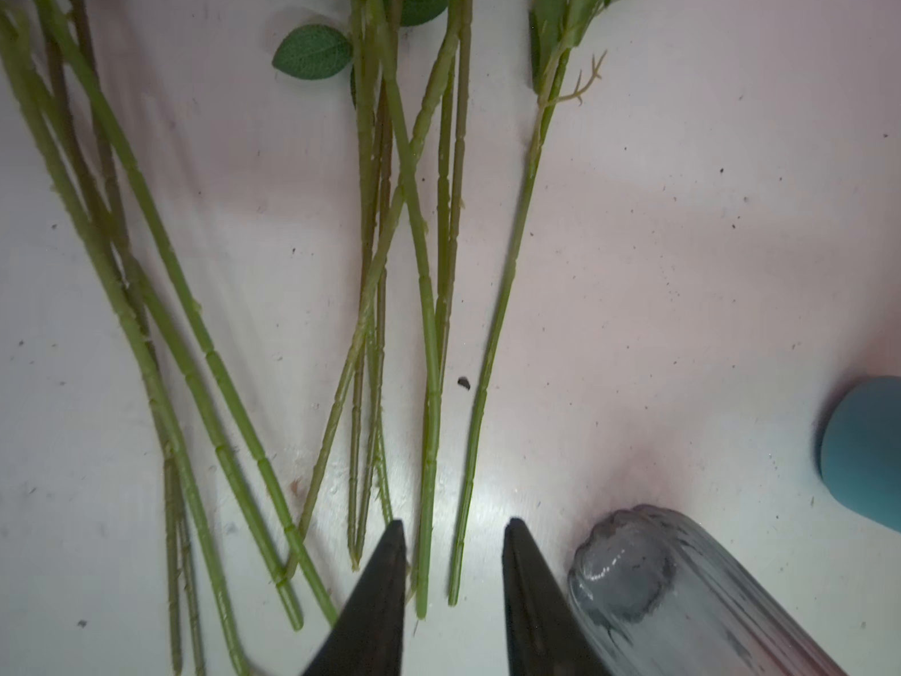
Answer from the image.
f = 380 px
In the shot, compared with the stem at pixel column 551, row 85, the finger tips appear lower.
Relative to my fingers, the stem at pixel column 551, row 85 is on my right.
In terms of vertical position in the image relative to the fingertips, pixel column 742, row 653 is further down.
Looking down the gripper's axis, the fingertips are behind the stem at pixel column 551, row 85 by 15.9 centimetres.
